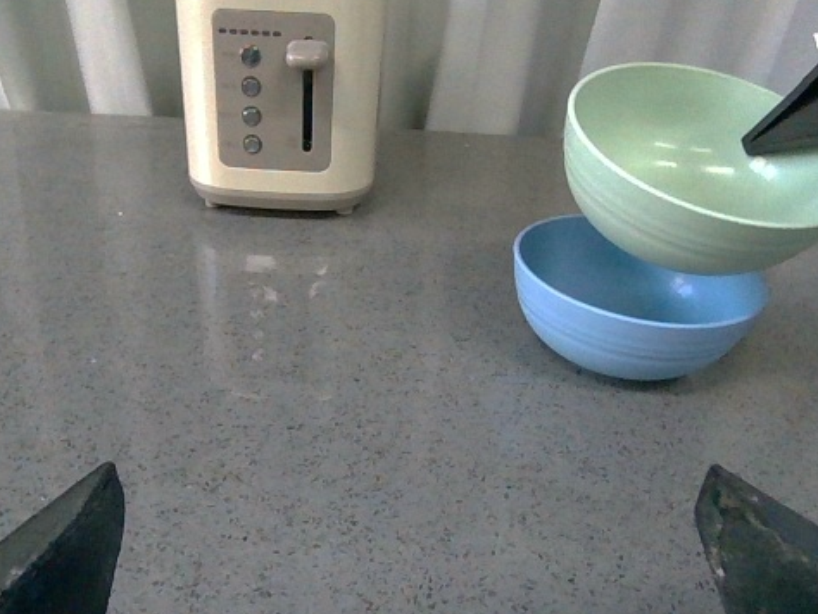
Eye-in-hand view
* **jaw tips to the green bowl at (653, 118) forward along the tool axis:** 33.7 cm
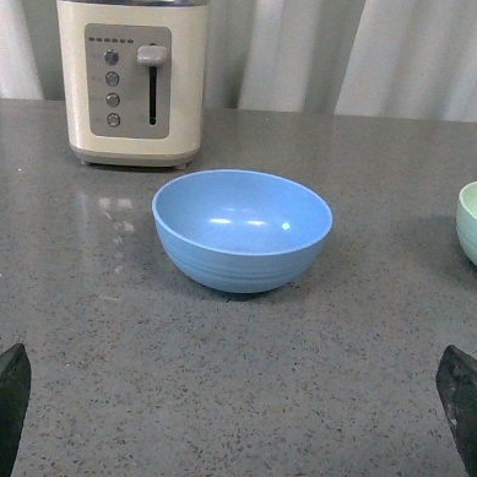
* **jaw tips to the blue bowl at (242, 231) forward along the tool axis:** 31.2 cm
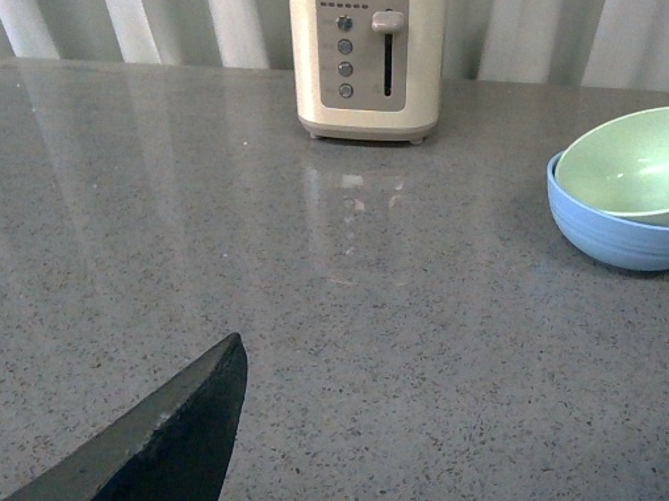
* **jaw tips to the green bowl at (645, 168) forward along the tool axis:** 32.6 cm
